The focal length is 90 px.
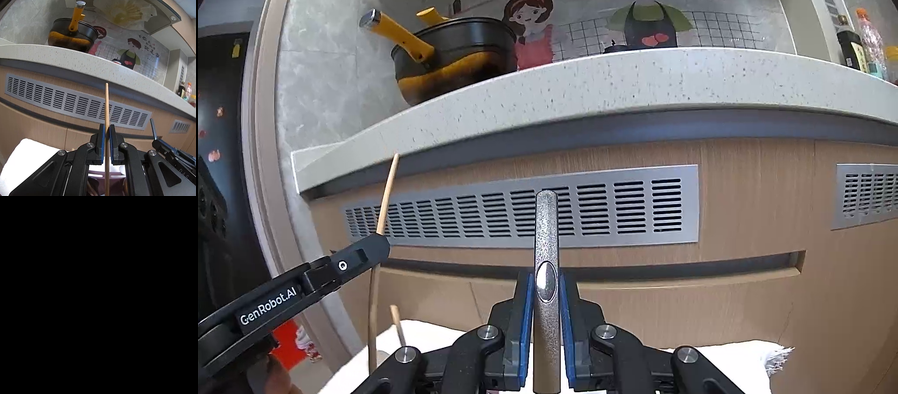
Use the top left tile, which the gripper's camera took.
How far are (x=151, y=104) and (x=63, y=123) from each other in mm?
326

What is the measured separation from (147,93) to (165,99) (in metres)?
0.095

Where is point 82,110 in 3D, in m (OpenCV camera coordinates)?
(-0.048, 0.037, 0.279)

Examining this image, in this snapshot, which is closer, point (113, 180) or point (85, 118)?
point (113, 180)

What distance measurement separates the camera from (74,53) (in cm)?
22.1

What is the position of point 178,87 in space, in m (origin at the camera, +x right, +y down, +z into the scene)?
(0.834, -0.119, 0.692)

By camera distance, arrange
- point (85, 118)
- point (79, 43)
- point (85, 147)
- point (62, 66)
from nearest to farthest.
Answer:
point (85, 147)
point (62, 66)
point (85, 118)
point (79, 43)

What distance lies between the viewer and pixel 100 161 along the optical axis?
0.065 meters

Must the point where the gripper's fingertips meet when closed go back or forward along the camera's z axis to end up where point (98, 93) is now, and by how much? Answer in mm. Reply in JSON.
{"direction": "forward", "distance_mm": 148}

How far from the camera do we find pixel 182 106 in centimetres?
30.8

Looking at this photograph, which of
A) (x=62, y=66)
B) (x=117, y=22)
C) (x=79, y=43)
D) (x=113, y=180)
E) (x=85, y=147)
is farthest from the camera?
(x=117, y=22)

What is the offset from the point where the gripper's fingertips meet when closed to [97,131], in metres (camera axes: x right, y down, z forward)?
(-0.015, 0.078, 0.184)

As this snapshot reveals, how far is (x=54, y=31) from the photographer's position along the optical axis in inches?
13.92

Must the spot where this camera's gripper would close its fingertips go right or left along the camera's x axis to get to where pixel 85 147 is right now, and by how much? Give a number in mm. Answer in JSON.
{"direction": "left", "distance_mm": 24}

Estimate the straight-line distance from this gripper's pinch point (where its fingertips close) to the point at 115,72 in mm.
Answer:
165

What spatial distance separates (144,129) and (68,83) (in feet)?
1.072

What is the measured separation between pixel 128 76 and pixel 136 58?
2.415 feet

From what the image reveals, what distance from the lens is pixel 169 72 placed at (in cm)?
84.0

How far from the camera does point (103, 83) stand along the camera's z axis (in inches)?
10.75

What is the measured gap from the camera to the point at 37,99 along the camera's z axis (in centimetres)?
25.4

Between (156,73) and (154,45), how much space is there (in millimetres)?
346

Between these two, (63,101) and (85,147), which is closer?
(85,147)

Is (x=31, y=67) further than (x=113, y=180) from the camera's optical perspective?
Yes

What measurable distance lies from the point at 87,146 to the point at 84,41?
0.484m

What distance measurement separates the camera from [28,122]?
26.5 cm

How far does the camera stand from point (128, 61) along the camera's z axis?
2.715 ft

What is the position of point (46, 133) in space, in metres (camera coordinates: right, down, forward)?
(-0.188, 0.124, 0.281)
